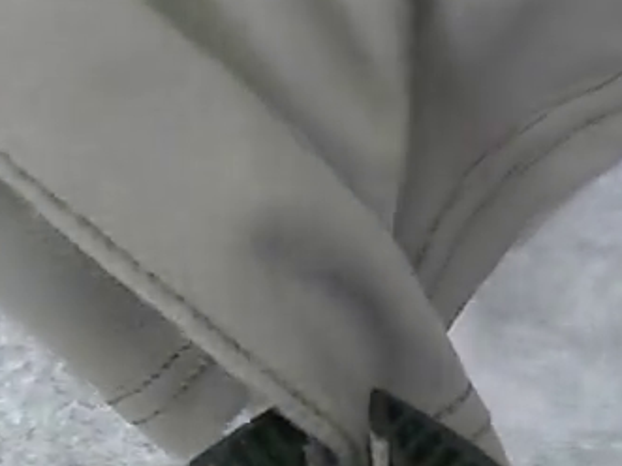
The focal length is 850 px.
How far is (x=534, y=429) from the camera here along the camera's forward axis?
20.3cm

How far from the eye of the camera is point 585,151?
6.78 inches

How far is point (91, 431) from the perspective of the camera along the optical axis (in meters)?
0.203

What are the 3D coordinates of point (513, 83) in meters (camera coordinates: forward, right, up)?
(0.170, 0.041, 0.030)

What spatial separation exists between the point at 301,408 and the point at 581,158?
8.6cm

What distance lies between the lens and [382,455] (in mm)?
117

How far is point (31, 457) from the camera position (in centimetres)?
20.6

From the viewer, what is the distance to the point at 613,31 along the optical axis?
0.166 meters

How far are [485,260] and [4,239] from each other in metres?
0.099

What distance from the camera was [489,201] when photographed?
177 millimetres

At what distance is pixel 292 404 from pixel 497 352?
87mm

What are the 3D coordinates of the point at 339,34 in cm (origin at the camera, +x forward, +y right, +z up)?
(16.5, 0.6, 3.8)

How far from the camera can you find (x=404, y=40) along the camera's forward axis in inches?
6.60

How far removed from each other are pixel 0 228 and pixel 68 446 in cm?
5.9

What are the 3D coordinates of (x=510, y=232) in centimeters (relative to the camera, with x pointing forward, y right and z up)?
(18.1, 4.3, 0.0)

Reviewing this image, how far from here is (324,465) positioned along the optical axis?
0.122 m

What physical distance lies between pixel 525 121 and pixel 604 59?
2.0cm
